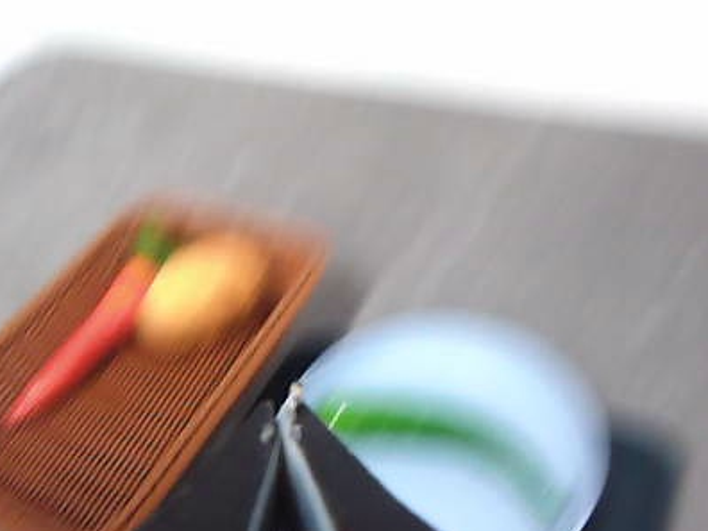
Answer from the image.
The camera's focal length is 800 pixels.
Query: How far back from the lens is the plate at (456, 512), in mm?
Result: 487
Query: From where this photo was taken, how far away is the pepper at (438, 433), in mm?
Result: 527
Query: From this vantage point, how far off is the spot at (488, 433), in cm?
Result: 51.9
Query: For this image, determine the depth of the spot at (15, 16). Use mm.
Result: 1029
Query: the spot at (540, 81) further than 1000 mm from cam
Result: no
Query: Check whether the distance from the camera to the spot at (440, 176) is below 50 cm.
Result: no
